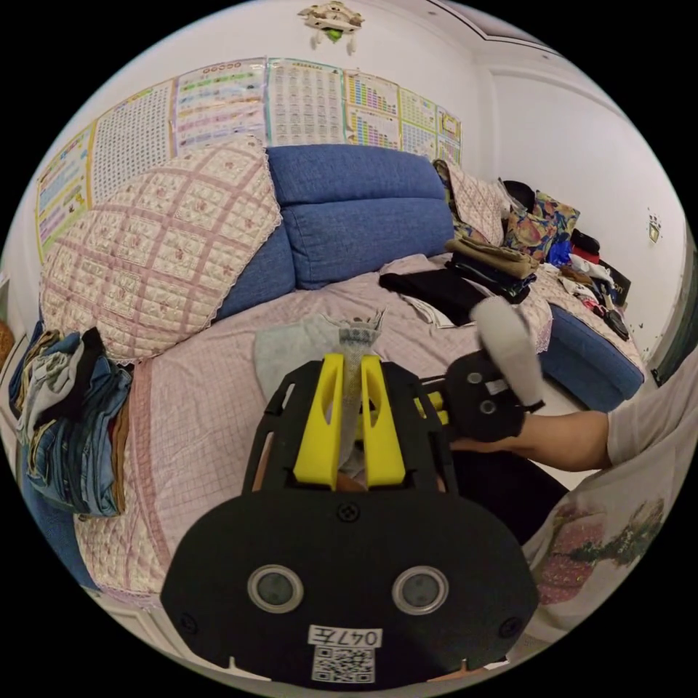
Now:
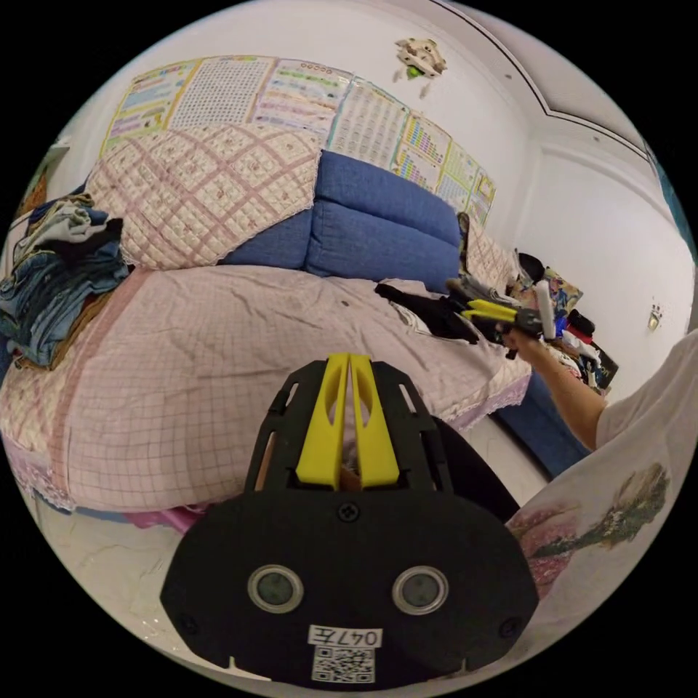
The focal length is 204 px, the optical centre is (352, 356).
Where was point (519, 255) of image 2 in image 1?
[504, 184]
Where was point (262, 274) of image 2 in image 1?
[261, 316]
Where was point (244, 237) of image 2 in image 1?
[226, 287]
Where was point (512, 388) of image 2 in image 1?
[538, 338]
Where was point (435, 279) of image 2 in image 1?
[433, 244]
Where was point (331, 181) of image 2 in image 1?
[291, 181]
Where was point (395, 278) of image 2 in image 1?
[393, 260]
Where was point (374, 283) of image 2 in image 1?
[376, 275]
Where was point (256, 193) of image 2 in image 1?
[216, 234]
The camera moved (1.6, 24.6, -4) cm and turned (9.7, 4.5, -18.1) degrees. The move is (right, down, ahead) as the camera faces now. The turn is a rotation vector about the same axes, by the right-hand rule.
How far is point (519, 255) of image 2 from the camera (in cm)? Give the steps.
Same point in image 1: (504, 184)
Lens distortion: too large to triangulate
Depth ≈ 256.3 cm
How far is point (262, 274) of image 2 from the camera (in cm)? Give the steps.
Same point in image 1: (261, 316)
Lens distortion: too large to triangulate
Depth ≈ 90.0 cm
